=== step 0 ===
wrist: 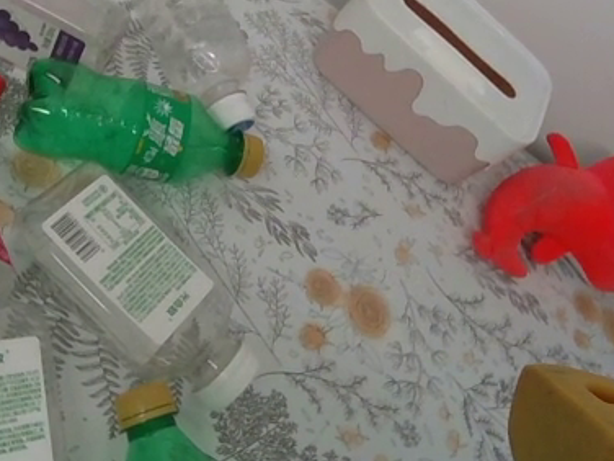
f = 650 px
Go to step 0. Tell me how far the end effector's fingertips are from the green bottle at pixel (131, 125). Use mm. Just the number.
305
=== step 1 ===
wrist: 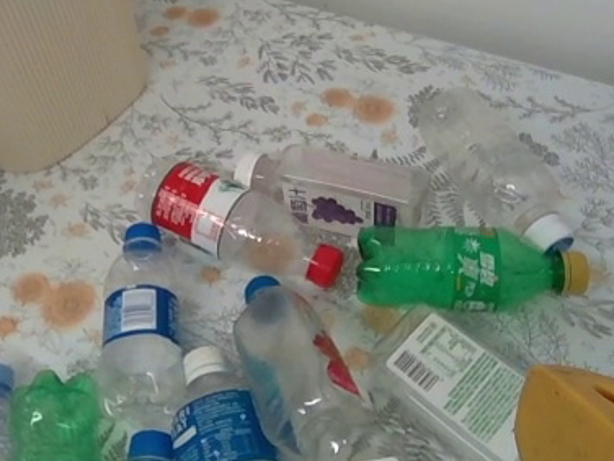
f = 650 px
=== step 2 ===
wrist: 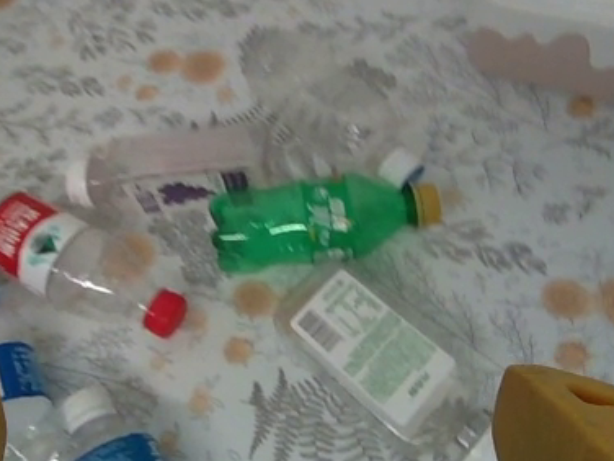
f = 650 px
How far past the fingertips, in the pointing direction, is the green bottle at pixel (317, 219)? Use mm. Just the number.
302
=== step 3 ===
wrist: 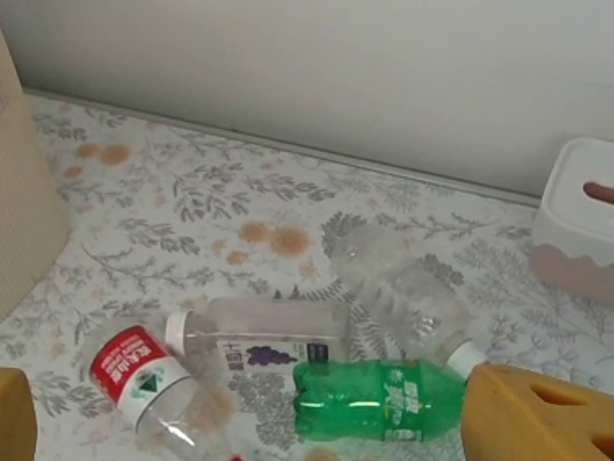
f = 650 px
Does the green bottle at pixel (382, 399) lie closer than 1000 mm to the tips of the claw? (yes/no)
yes
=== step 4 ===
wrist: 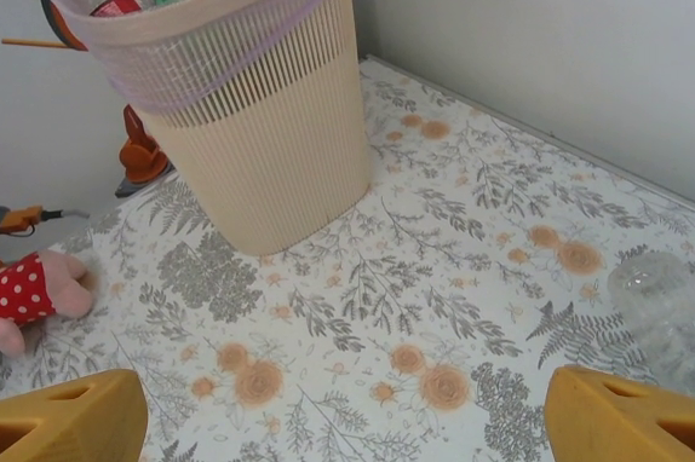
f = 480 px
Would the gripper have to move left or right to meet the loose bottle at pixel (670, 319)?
right
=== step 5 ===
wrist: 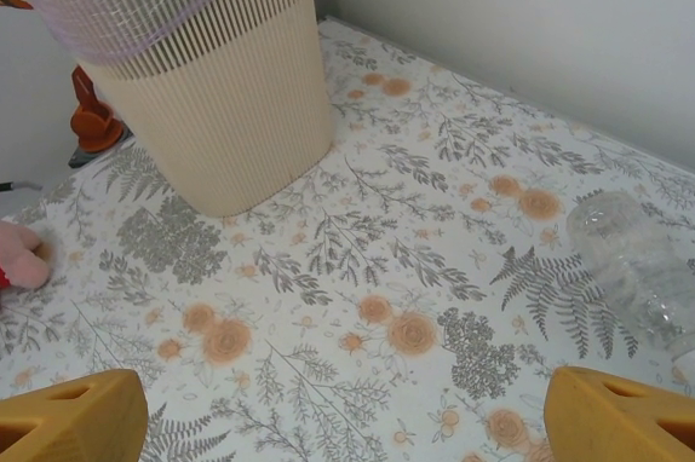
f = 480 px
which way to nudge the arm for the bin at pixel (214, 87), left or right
left
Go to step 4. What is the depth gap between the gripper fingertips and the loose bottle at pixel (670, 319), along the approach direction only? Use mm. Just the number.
268
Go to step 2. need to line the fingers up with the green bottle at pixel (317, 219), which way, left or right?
right
